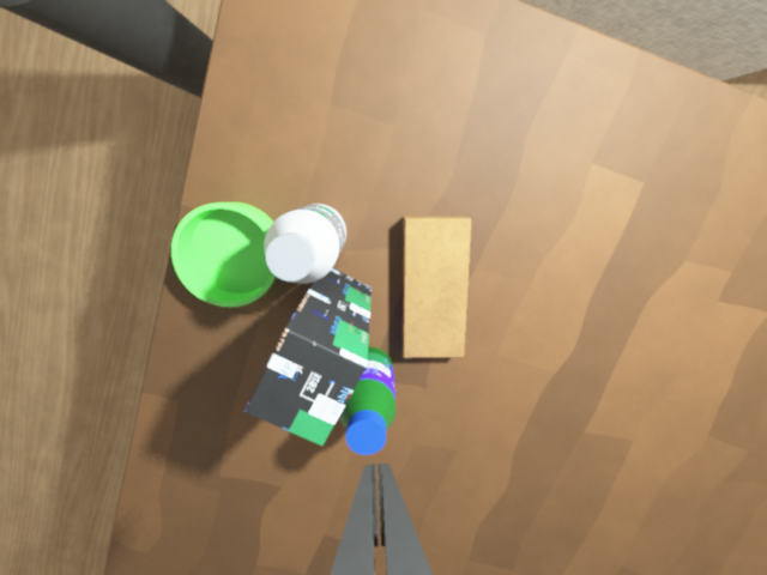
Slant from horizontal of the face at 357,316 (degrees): 90°
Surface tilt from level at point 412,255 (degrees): 0°
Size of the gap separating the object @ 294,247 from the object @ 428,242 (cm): 5 centimetres
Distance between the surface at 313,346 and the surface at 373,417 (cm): 11 centimetres
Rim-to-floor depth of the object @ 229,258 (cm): 3 centimetres
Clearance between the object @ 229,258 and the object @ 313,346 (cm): 3 centimetres
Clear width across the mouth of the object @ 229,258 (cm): 8 centimetres
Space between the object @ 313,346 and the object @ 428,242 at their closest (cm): 3 centimetres
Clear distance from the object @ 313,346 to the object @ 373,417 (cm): 2 centimetres
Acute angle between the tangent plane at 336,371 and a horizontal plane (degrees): 0°
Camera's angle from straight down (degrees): 15°
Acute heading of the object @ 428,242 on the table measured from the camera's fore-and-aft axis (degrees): 3°
